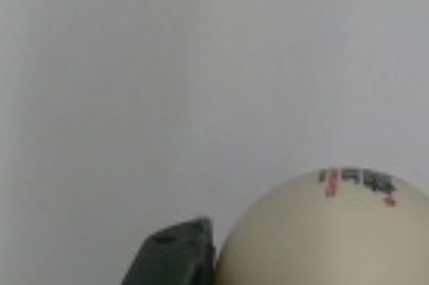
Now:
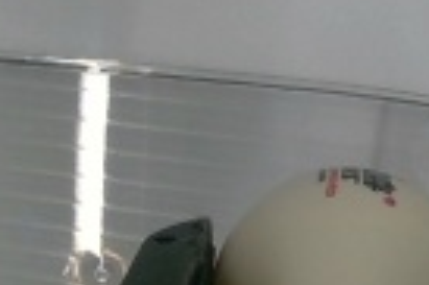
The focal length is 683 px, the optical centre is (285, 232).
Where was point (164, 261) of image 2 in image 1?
on the gripper
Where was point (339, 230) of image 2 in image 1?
moved
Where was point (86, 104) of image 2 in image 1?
out of view
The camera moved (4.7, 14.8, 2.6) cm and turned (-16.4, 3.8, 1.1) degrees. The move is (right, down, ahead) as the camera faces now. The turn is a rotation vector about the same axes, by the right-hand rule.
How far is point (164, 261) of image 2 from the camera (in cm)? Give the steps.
Match in image 1: it moves with the camera, so can't triangulate
Depth ~ 8.6 cm
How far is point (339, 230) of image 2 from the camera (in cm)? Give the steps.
Match in image 1: it moved, so can't triangulate
Depth ~ 7.7 cm
